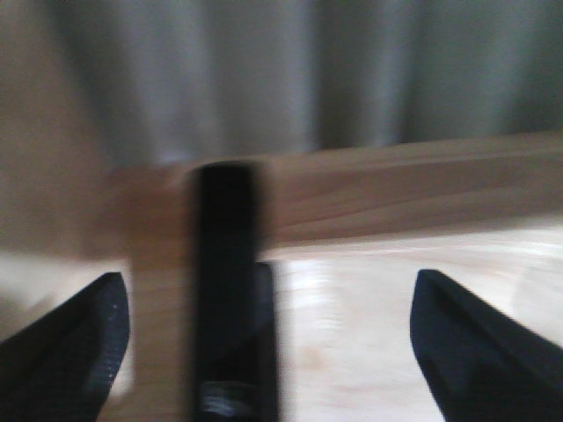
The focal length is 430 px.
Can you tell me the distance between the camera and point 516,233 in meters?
0.261

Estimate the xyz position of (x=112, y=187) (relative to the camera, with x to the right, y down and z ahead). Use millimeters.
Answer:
(-111, -3, 304)

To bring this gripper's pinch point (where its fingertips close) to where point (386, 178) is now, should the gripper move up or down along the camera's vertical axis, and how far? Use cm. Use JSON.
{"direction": "up", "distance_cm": 3.9}

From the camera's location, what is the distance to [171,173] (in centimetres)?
32.6

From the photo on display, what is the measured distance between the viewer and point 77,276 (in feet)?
0.799

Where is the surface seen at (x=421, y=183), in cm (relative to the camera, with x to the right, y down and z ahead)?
(10.2, -0.6, 29.5)

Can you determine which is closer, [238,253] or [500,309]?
[238,253]

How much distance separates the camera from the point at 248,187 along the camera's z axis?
0.713 feet

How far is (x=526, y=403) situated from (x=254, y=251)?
0.137 meters

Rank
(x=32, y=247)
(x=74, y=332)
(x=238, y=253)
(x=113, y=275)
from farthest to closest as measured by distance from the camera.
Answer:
(x=32, y=247) > (x=238, y=253) > (x=113, y=275) > (x=74, y=332)

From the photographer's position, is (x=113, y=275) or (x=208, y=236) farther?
(x=208, y=236)

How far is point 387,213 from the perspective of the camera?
0.278 metres

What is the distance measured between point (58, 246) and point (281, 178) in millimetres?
150

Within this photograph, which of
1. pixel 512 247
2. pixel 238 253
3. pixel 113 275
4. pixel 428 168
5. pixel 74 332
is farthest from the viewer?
pixel 428 168

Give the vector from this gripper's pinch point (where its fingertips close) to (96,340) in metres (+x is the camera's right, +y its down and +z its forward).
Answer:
(-0.036, 0.000, -0.031)

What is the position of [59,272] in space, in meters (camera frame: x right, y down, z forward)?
(-0.113, 0.043, 0.234)

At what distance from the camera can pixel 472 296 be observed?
9.5 cm

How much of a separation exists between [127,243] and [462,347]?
0.738 feet

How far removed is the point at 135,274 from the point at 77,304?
169mm

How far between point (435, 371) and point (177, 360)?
0.156 meters

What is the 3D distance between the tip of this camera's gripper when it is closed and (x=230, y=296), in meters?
0.067

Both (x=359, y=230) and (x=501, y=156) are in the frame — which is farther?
(x=501, y=156)

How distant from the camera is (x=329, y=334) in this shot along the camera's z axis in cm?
22.4

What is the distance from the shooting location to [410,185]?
0.295m

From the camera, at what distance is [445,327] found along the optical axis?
9.4 centimetres

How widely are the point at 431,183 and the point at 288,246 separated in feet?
0.361

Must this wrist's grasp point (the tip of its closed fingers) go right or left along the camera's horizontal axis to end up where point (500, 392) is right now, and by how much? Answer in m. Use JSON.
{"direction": "right", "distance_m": 0.038}
